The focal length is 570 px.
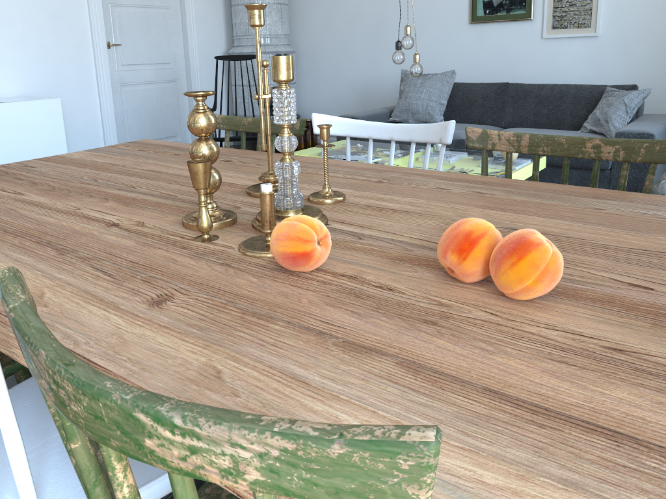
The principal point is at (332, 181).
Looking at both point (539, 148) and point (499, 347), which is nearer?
point (499, 347)

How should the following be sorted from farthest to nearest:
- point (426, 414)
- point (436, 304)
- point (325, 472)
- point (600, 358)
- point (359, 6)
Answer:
point (359, 6) → point (436, 304) → point (600, 358) → point (426, 414) → point (325, 472)

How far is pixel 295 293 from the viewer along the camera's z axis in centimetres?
75

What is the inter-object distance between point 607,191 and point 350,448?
1060 millimetres

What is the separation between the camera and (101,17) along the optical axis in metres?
5.04

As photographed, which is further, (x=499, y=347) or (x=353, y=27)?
(x=353, y=27)

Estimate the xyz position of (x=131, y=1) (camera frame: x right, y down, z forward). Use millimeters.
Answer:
(-1882, -1681, 5353)

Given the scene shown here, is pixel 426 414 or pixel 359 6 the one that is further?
pixel 359 6

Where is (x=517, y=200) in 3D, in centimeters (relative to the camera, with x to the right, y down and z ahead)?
(37, 4, 116)

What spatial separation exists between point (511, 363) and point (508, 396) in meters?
0.06

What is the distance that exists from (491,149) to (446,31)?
13.6 ft

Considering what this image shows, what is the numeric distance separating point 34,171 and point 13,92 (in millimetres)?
3453

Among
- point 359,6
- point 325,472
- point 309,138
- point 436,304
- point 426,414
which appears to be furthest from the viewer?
point 309,138

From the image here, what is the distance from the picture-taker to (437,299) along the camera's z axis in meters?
0.72

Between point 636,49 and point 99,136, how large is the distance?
4.55m

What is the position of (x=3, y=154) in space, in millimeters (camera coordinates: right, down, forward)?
(-2306, -189, 4009)

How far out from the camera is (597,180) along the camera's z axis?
1.30 m

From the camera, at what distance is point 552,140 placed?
4.42 feet

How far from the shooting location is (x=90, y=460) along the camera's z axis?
0.46 metres

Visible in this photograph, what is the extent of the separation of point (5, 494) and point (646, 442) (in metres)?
0.81

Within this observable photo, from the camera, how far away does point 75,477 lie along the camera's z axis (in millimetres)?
814

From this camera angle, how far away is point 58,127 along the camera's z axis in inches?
169

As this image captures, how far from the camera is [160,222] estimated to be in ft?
3.58
